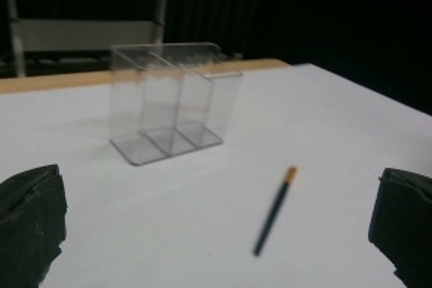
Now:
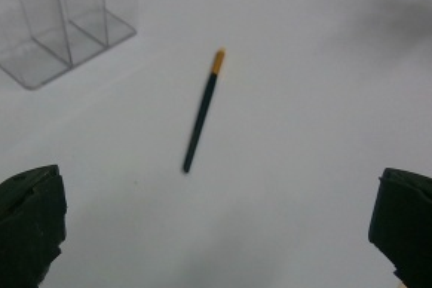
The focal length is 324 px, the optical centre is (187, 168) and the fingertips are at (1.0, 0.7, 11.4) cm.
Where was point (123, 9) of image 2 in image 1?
[216, 126]
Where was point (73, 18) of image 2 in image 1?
[177, 125]
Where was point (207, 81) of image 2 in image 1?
[280, 187]
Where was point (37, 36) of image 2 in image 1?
[147, 131]
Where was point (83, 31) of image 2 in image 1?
[182, 135]
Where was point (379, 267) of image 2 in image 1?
out of view
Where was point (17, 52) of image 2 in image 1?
[130, 139]
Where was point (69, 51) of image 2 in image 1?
[171, 144]
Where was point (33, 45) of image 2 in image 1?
[141, 137]
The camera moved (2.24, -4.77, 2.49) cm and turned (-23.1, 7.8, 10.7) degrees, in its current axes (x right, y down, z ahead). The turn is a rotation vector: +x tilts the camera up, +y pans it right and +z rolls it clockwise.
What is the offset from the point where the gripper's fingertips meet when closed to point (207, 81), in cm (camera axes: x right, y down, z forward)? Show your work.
Same point in image 1: (280, 187)
Lens distortion: small
Without the rotation = (280, 187) rotated by (23.1, -7.8, -10.7) degrees = (228, 39)
Disparity in y = 39 - 81 = -42 px
Pixels from centre = 39 - 168 = -129 px
Depth = (focal length * move down - pixels from centre * move ahead) / disparity = (324 * (-4.77) - (-129) * 2.49) / (-42) = (-1545.48 - (-321.21)) / (-42) = -1224.27 / (-42) = 29.1 cm
Right of the camera = (x - centre x) * depth / focal length = (207 - 187) * 29.1 / 324 = 1.8 cm
Down from the camera = (y - centre y) * depth / focal length = (81 - 168) * 29.1 / 324 = -7.8 cm
Offset = (right, down, depth) - fingertips = (1.8, -7.8, 29.1) - (1.0, 0.7, 11.4) = (0.8, -8.5, 17.7) cm
Between the fingers? no
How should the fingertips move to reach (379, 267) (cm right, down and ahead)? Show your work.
Same point in image 1: out of view, so can't triangulate
Depth by eye: about 21.8 cm
Right of the camera: about 13.1 cm
Down from the camera: about 6.8 cm
Offset = (right, down, depth) - fingertips = (13.1, 6.8, 21.8) - (1.0, 0.7, 11.4) = (12.1, 6.1, 10.4) cm
Between the fingers? no
